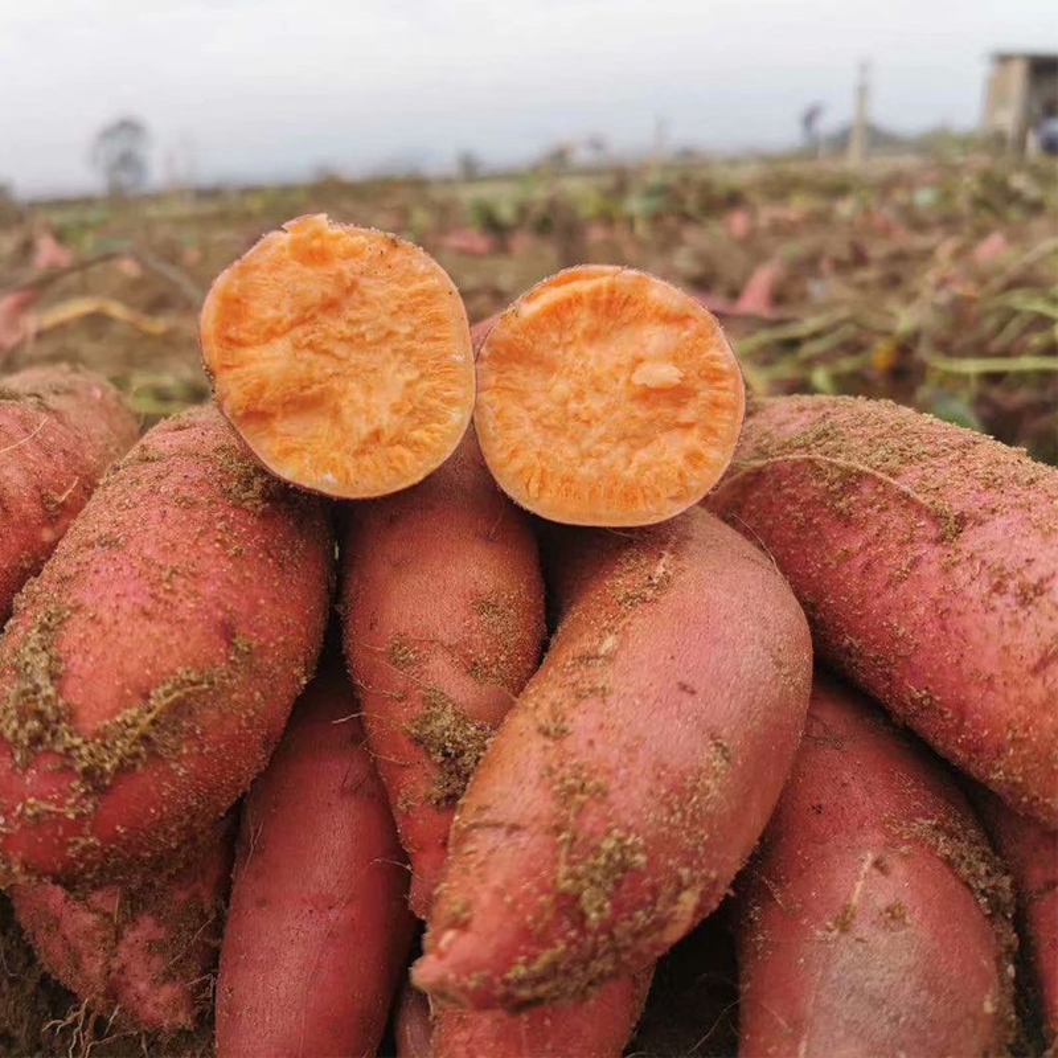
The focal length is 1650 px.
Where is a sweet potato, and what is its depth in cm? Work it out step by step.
Location: (623, 769)
Endpoints: (496, 1003), (746, 542)
Span in the image = sqrt((746 - 496)^2 + (1003 - 542)^2) = 524 px
Physical span: about 11.2 cm
Depth = focal length * physical span / span in the image = 1650 * 11.2 / 524 = 35.3 cm
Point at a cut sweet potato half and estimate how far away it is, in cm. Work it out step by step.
Location: (341, 359)
Endpoints: (251, 250), (434, 467)
Span in the image = sqrt((434 - 251)^2 + (467 - 250)^2) = 284 px
Physical span: about 6.7 cm
Depth = focal length * physical span / span in the image = 1650 * 6.7 / 284 = 38.9 cm
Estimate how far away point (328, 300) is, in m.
0.388
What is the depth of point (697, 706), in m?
0.361
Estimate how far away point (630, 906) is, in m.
0.337
